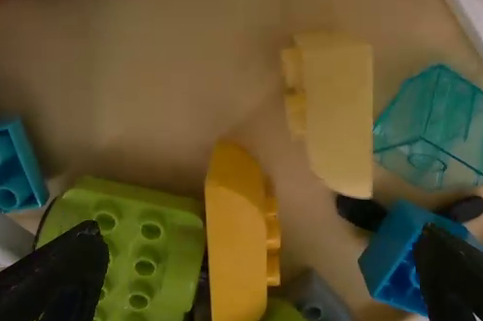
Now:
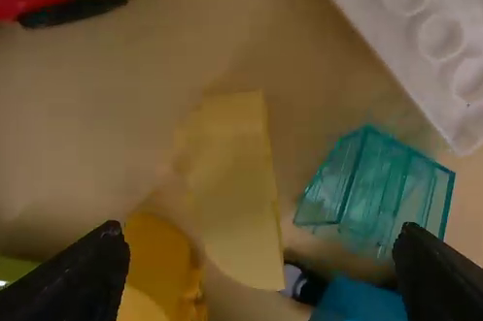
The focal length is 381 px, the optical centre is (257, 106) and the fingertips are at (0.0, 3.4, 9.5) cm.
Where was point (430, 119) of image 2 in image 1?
out of view
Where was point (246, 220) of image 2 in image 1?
[347, 131]
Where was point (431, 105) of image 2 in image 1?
out of view
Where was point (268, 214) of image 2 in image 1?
[367, 126]
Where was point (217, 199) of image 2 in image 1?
[324, 111]
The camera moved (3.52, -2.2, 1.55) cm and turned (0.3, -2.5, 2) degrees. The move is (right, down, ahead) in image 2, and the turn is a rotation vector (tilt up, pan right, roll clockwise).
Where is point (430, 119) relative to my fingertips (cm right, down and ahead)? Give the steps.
Same point in image 1: out of view, so can't triangulate
Depth ≈ 10.7 cm
Right of the camera = (x - centre x) * depth / focal length = (430 - 257) * 10.7 / 381 = 4.9 cm
Down from the camera = (y - centre y) * depth / focal length = (119 - 106) * 10.7 / 381 = 0.4 cm
From the fingertips = (right, down, depth) - fingertips = (4.9, 0.4, 10.7) - (0.0, 3.4, 9.5) = (4.9, -3.0, 1.2) cm
Would the fingertips close on that exact spot? no
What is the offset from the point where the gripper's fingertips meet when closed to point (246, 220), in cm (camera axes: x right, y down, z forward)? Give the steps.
Same point in image 1: (347, 131)
Lens distortion: small
Corrected for the turn = (347, 131) rotated by (-0.3, 2.5, -2) degrees = (366, 130)
Parallax in x = 366 - 246 = 120 px
Pixels from centre = 366 - 257 = 109 px
Depth = (focal length * move right - pixels from centre * move ahead) / parallax = (381 * 3.52 - 109 * 1.55) / 120 = (1341.12 - 168.95) / 120 = 1172.17 / 120 = 9.8 cm
Right of the camera = (x - centre x) * depth / focal length = (246 - 257) * 9.8 / 381 = -0.3 cm
Down from the camera = (y - centre y) * depth / focal length = (220 - 106) * 9.8 / 381 = 2.9 cm
From the fingertips = (right, down, depth) - fingertips = (-0.3, 2.9, 9.8) - (0.0, 3.4, 9.5) = (-0.3, -0.5, 0.3) cm
Would the fingertips close on that exact spot? yes
